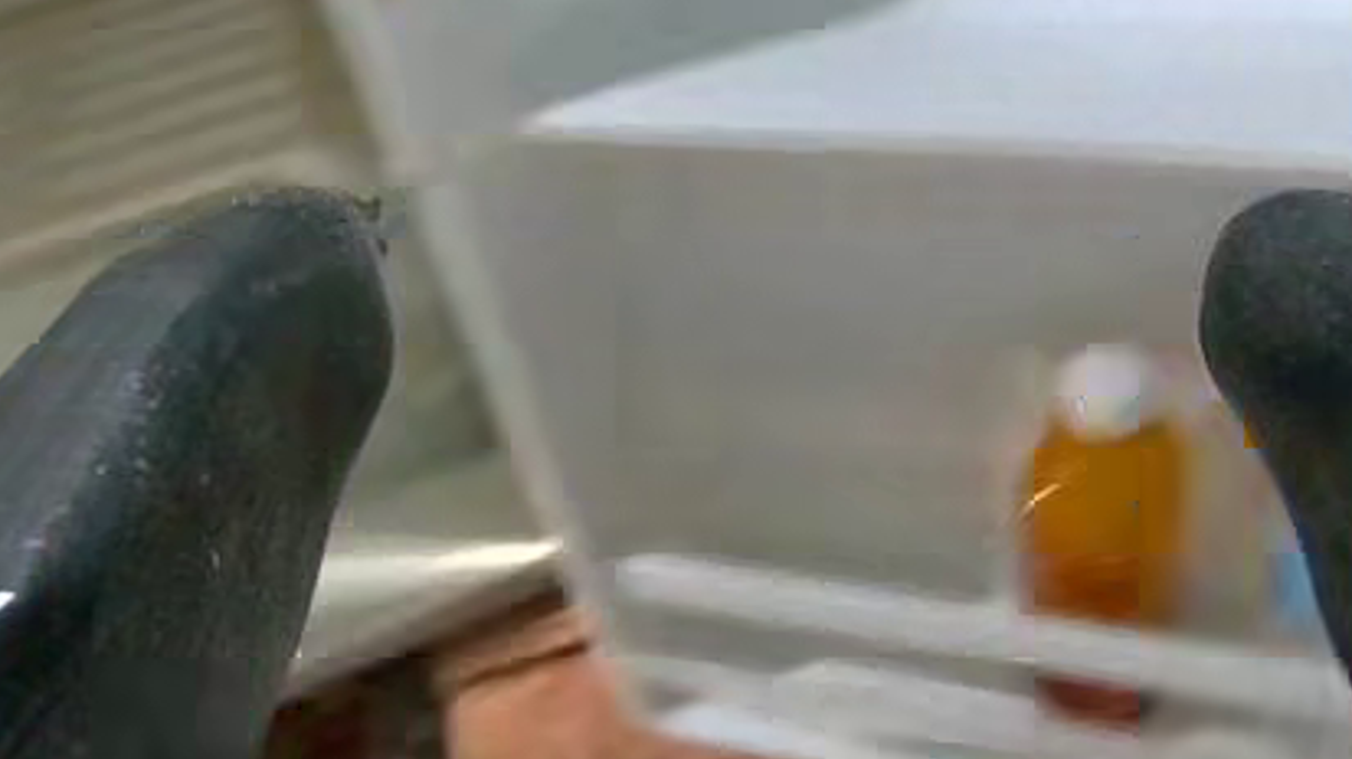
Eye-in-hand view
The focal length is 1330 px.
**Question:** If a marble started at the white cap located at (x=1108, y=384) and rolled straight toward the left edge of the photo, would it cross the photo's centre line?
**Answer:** yes

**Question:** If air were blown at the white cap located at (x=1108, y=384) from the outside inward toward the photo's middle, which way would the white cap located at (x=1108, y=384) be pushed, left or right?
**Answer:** left

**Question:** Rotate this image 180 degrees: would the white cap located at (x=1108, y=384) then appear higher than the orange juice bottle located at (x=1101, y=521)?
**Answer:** no

